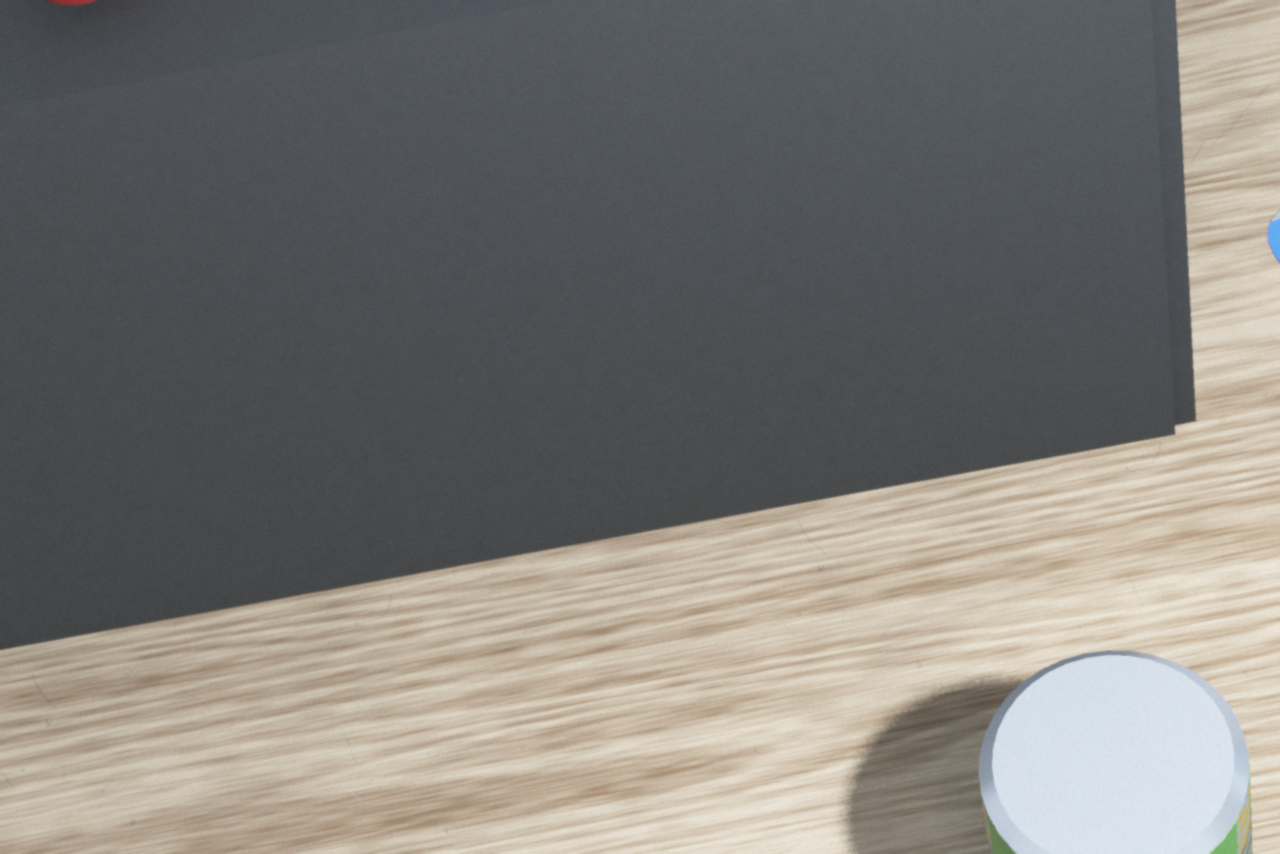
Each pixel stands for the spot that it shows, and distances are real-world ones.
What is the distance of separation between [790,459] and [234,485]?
174 mm

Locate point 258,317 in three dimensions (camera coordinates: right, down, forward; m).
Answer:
(-0.111, -0.032, 1.228)

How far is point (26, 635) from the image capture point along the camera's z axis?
1.353m

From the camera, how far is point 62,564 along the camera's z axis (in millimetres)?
1322

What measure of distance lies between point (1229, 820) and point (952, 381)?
20.6 centimetres

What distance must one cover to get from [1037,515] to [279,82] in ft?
1.042

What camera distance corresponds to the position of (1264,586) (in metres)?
1.308

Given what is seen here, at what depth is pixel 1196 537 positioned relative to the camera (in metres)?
1.321

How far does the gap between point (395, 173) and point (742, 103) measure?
0.324 ft

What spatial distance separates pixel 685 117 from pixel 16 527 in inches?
10.50

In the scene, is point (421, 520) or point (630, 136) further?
point (421, 520)

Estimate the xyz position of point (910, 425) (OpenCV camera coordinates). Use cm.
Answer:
(8.4, 0.0, 131.8)

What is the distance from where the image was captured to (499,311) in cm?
124.1

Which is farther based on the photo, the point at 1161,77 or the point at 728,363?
the point at 728,363

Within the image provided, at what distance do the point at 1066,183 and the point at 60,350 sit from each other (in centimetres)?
29.6

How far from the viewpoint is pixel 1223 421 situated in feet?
4.405

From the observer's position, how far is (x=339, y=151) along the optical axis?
116.9 centimetres

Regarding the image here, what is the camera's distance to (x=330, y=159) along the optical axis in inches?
46.12

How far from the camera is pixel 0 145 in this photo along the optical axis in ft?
3.767

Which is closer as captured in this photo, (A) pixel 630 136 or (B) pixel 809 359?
(A) pixel 630 136

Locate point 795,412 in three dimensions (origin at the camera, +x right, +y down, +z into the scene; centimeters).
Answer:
(4.8, -0.4, 130.4)
